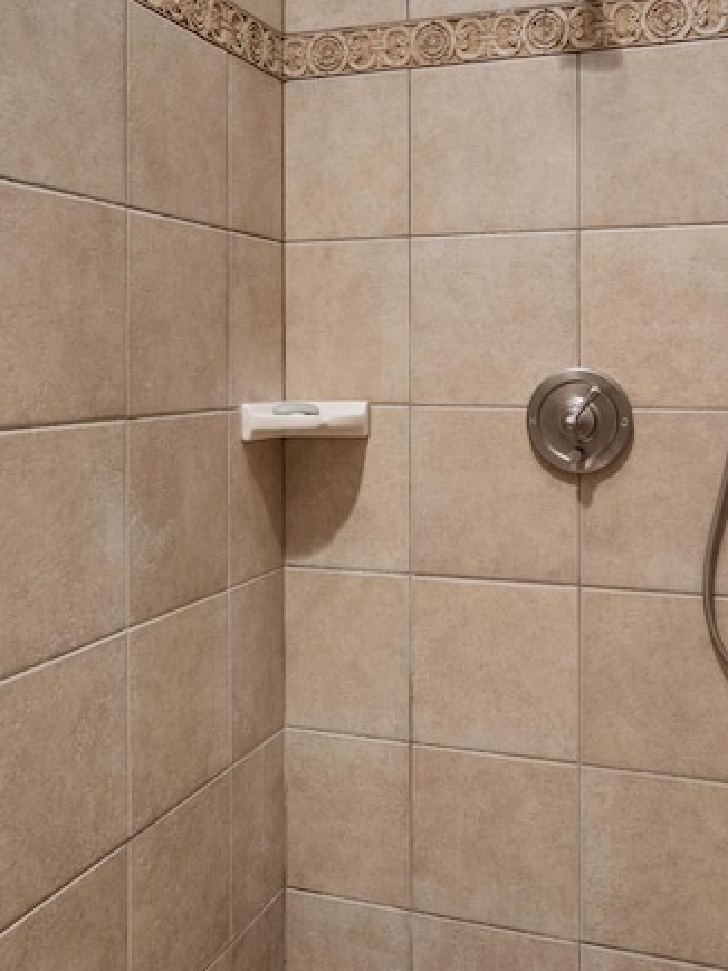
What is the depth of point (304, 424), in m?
1.859
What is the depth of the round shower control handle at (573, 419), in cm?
180.1
